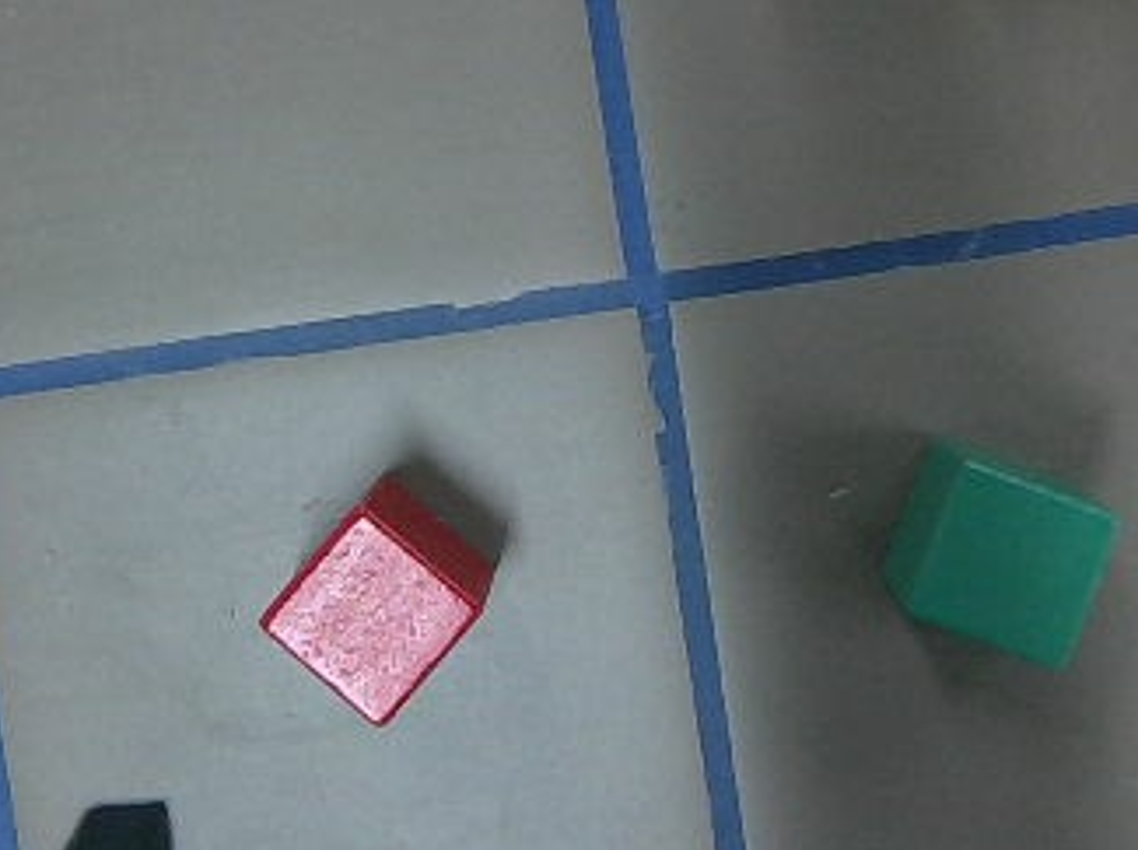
the red block span across ... 58 mm
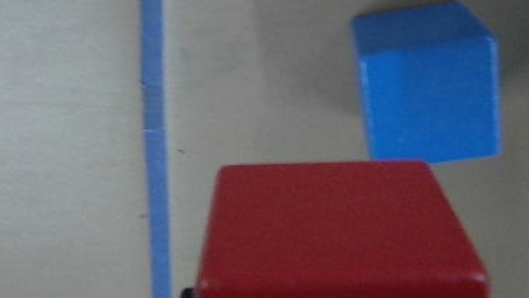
the blue block located at (426, 58) span across ... 49 mm
